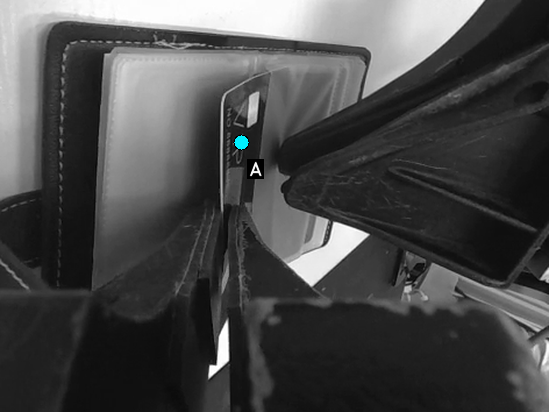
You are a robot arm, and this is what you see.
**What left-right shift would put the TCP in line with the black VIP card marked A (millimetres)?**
5 millimeters right

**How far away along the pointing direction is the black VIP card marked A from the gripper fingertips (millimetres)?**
17 millimeters

